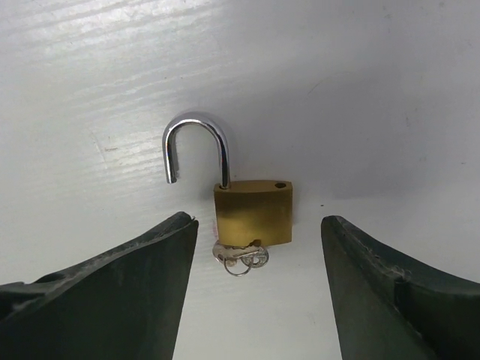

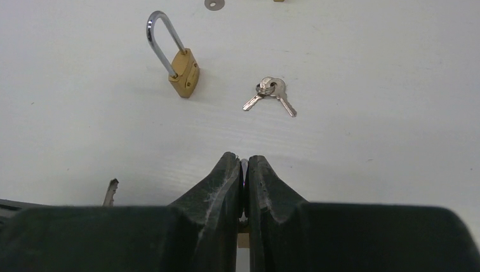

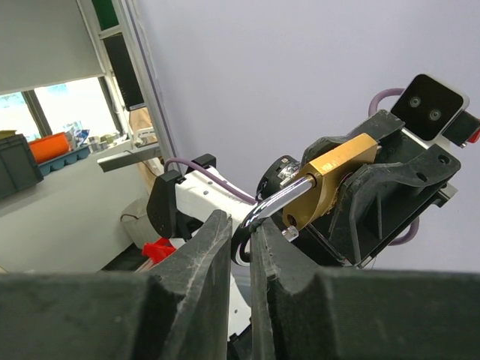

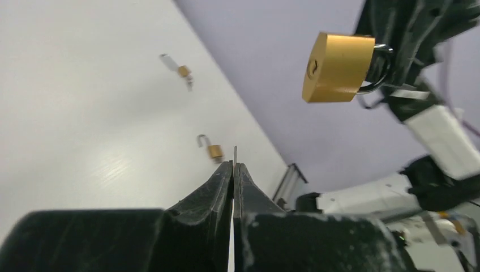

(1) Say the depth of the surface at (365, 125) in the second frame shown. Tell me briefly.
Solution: The camera is 18.9 cm from the surface at (365, 125) in the second frame shown.
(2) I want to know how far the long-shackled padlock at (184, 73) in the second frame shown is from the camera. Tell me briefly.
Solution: The camera is 20.1 cm from the long-shackled padlock at (184, 73) in the second frame shown.
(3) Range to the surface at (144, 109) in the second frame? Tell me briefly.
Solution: It's about 22.2 cm away.
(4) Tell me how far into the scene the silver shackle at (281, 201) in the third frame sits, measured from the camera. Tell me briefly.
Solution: 14.1 cm or so.
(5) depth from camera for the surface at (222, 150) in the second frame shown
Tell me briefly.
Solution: The surface at (222, 150) in the second frame shown sits about 19.9 cm away.
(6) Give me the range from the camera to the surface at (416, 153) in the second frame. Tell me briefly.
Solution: It's roughly 17.7 cm from the lens.
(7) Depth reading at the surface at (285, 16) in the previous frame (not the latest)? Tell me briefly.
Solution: About 57.6 cm from the camera.
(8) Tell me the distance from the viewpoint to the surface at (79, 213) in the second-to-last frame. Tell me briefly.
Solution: About 252.3 cm.
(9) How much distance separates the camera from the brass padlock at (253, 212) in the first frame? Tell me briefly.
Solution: The camera is 15.8 cm from the brass padlock at (253, 212) in the first frame.
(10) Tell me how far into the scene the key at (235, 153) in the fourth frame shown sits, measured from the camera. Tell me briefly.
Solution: Somewhere near 67.3 cm.
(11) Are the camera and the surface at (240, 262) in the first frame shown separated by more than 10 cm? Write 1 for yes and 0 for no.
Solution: 1
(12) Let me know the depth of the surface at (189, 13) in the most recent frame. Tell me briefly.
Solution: Its depth is about 86.5 cm.
